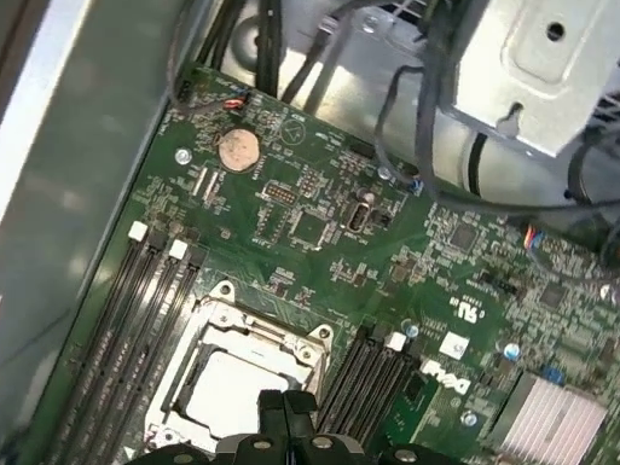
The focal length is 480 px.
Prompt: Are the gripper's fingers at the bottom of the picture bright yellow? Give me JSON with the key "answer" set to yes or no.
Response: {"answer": "no"}

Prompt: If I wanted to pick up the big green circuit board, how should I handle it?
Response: Hold it by its edges and ground yourself first so static doesn't damage it.

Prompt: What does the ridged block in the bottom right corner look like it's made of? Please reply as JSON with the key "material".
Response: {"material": "metal"}

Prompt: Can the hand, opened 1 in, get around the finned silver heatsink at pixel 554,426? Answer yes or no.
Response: No

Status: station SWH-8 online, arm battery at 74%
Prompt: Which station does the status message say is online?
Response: Station SWH-8

